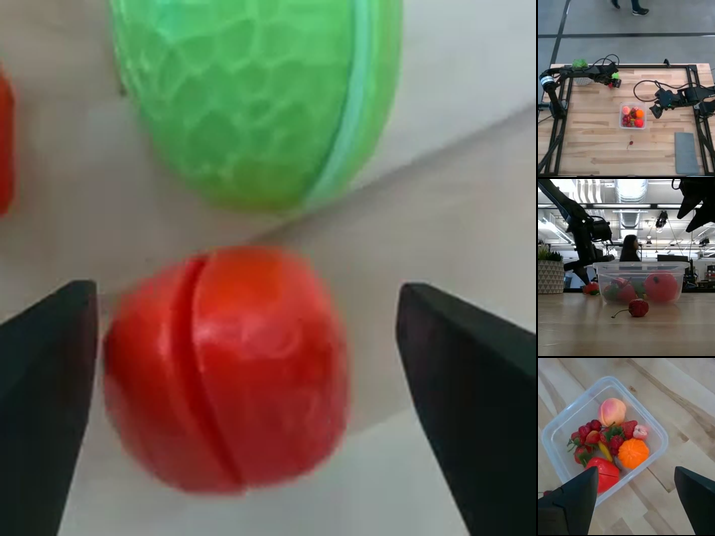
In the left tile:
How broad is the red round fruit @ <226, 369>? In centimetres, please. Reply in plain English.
Just about 4 cm.
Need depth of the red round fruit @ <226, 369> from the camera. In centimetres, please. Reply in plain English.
10 cm, roughly.
